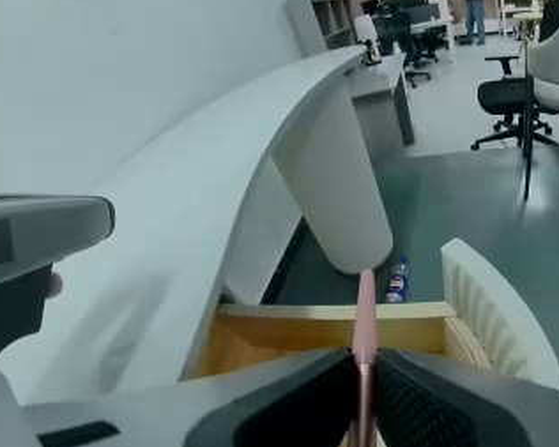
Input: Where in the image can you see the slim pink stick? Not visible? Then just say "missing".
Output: 367,338
